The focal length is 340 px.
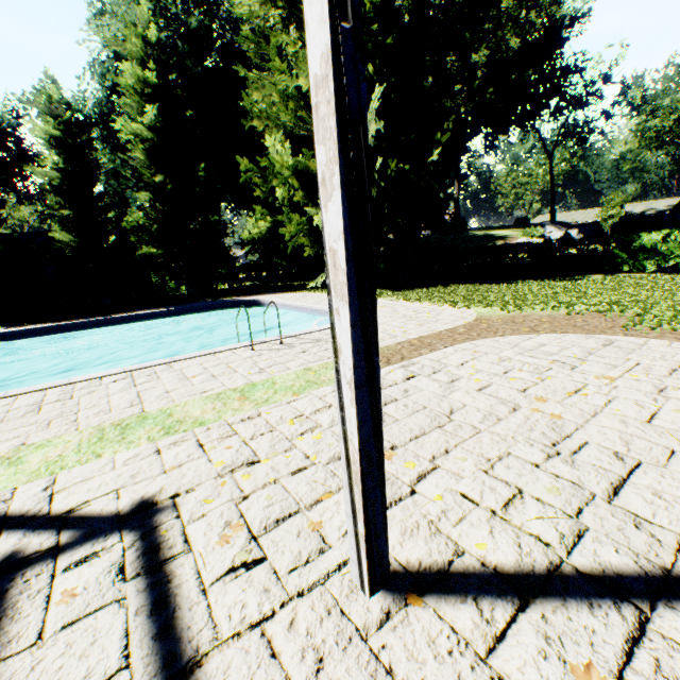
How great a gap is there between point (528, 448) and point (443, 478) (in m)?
0.93

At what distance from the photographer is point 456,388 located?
14.8 ft

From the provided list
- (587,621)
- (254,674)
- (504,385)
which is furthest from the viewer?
(504,385)

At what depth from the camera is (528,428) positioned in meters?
3.40

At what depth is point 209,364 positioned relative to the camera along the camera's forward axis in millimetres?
6438

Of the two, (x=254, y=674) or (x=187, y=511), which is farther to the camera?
(x=187, y=511)

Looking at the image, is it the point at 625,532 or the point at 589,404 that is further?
the point at 589,404

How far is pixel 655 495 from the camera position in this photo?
2.41m

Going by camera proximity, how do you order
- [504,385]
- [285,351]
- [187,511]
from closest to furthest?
[187,511], [504,385], [285,351]

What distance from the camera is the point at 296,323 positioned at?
14.7m

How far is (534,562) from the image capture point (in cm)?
198

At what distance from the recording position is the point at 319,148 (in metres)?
1.41

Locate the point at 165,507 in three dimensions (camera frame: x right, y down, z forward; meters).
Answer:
(-1.37, 1.32, 2.67)

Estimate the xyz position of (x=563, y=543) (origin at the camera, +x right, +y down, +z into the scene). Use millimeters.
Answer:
(1376, 1252, 2092)

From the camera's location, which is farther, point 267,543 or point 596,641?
point 267,543

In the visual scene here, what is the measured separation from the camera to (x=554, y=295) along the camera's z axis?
1089cm

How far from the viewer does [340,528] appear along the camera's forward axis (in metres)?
2.33

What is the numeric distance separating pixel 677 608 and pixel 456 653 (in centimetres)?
115

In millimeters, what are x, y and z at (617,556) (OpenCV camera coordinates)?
(1619, 1260, 1981)

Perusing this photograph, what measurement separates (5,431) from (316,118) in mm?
5373

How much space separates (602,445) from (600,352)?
3153mm

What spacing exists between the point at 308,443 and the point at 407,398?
1.48 m

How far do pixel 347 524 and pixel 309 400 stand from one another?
2.67 m
